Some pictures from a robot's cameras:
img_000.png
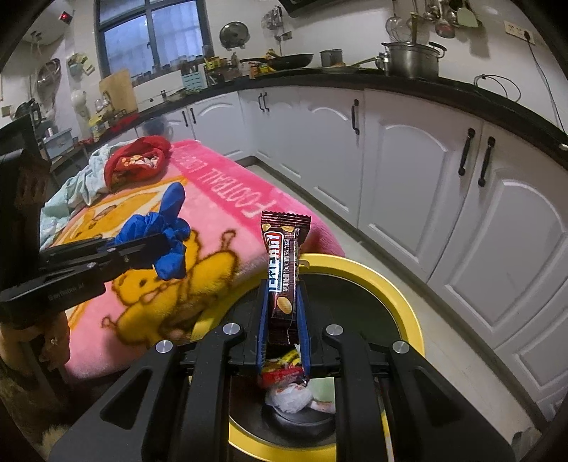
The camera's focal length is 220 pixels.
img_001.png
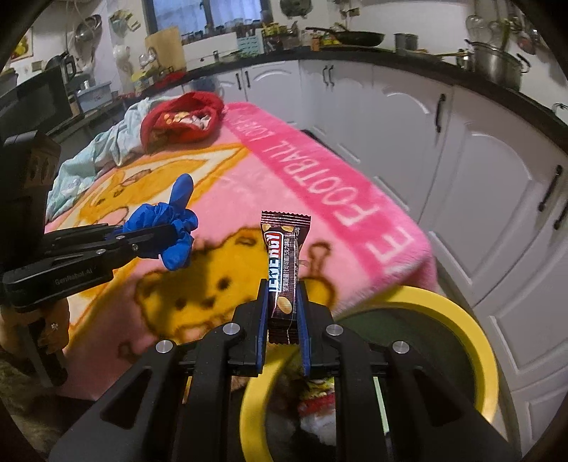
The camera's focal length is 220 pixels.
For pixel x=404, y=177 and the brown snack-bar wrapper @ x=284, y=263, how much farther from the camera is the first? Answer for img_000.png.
approx. 46.4 cm
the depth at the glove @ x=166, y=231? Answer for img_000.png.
approx. 15.8 cm
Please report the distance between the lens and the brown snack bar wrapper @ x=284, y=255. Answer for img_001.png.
approx. 12.1 cm
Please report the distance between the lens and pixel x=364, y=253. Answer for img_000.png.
approx. 92.8 cm
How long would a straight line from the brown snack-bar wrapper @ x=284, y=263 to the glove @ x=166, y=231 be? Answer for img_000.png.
approx. 10.3 cm
